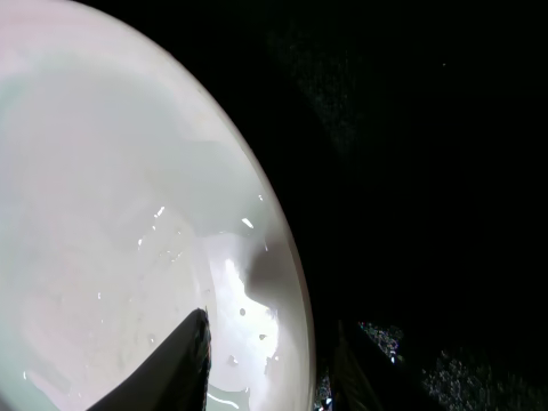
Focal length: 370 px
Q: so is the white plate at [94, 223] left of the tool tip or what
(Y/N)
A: Y
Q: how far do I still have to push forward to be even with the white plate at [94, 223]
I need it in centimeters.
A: 3.7 centimeters
